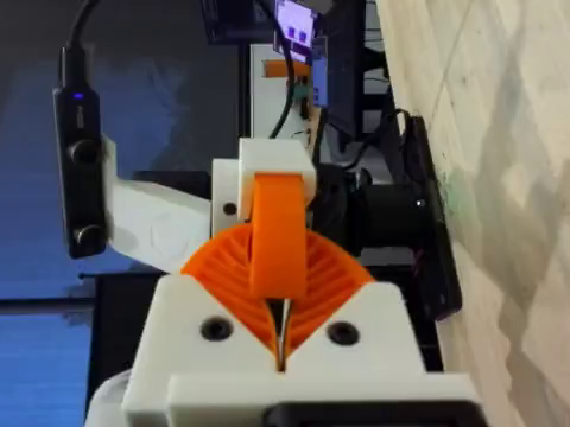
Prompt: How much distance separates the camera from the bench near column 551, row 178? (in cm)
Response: Depth: 25.3 cm.

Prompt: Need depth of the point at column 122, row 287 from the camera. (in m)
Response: 1.768 m.

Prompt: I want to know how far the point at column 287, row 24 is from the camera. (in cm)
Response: Close to 177.4 cm.

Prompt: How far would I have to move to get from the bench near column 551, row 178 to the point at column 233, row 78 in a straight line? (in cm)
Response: It comes to 246.1 cm.

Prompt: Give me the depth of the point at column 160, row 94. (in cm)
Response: Looks like 249.3 cm.

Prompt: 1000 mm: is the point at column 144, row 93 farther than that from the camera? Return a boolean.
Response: true

